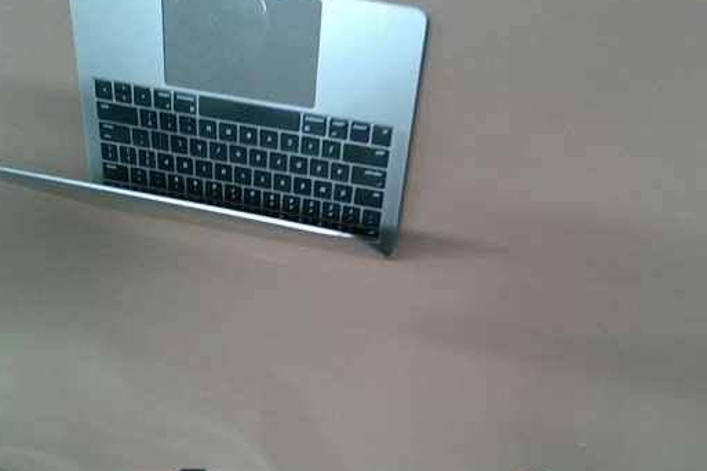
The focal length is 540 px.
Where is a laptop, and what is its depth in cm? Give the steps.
Position in the image: (252, 102)
Edges: (81, 82), (410, 131)
Span in pixels = sqrt((410 - 81)^2 + (131 - 82)^2) = 333 px
Actual span ≈ 30.2 cm
Distance from the camera = focal length * actual span / span in pixels = 540 * 30.2 / 333 = 49.0 cm
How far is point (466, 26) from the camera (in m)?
0.421
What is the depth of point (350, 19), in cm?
42.4
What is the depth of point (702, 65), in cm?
40.8
